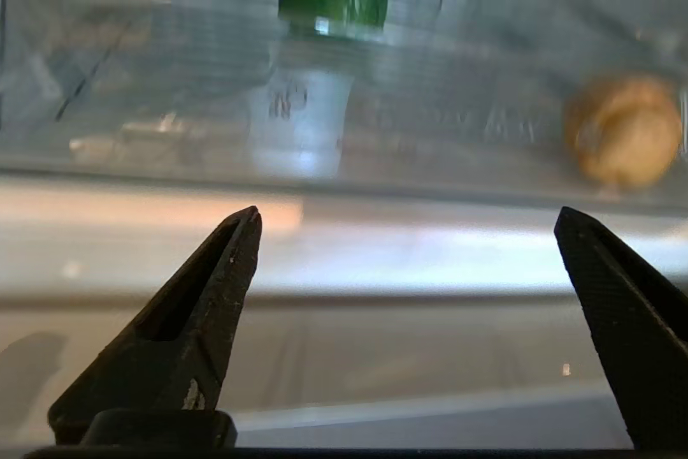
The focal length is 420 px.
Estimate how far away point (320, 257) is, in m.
0.220
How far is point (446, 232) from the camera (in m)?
0.230
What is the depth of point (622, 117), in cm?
24.3
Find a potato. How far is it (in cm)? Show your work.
Location: (623, 130)
Opposite edges: (564, 131), (682, 131)
Size in pixels = 682 - 564 = 118 px
True size ≈ 7.4 cm
Depth = focal length × true size / size in pixels = 420 × 7.4 / 118 = 26.3 cm
